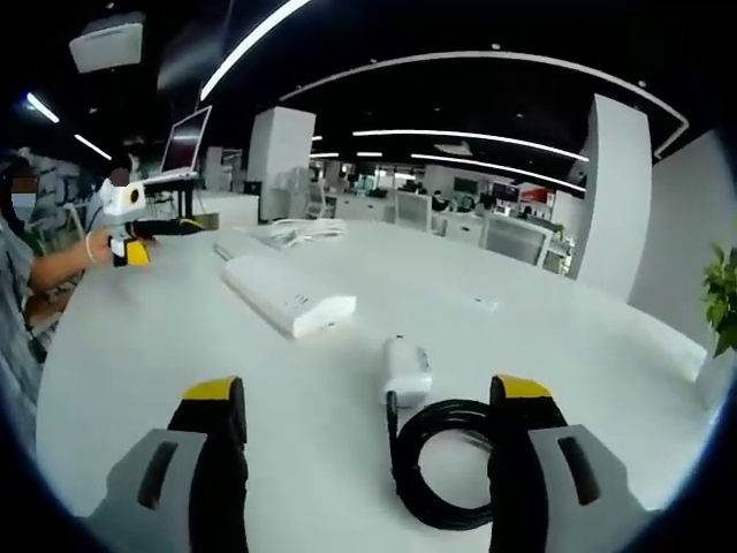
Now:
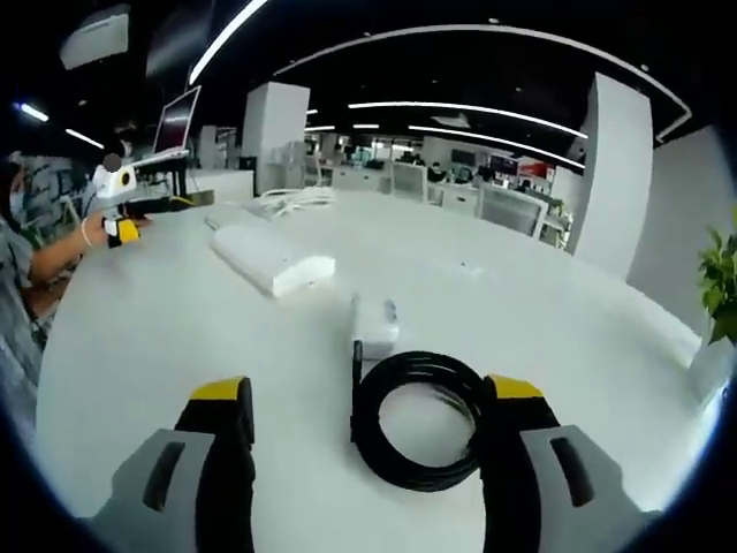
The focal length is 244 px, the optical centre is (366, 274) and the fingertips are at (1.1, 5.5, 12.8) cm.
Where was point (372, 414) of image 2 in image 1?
[415, 465]
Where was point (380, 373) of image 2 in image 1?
[416, 424]
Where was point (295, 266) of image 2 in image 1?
[316, 307]
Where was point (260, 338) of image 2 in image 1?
[281, 380]
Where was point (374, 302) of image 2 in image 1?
[406, 351]
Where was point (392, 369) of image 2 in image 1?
[427, 418]
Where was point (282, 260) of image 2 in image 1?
[299, 298]
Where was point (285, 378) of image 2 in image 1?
[310, 423]
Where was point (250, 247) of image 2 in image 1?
[260, 275]
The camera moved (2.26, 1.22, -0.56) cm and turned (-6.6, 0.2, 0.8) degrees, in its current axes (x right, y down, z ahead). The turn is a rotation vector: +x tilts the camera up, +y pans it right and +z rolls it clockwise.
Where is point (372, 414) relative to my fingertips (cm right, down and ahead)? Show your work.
Same point in image 1: (415, 465)
Lens distortion: too large to triangulate
Estimated depth ≈ 11.5 cm
Right of the camera ≈ 0.3 cm
Down from the camera ≈ 7.5 cm
From the fingertips = (right, down, depth) - fingertips = (0.3, 7.5, 11.5) - (1.1, 5.5, 12.8) = (-0.8, 2.0, -1.3) cm
Would the fingertips close on that exact spot? no
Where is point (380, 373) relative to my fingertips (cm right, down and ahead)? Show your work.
Same point in image 1: (416, 424)
Lens distortion: too large to triangulate
Estimated depth ≈ 14.0 cm
Right of the camera ≈ 0.8 cm
Down from the camera ≈ 6.0 cm
From the fingertips = (right, down, depth) - fingertips = (0.8, 6.0, 14.0) - (1.1, 5.5, 12.8) = (-0.3, 0.5, 1.2) cm
Would the fingertips close on that exact spot? maybe
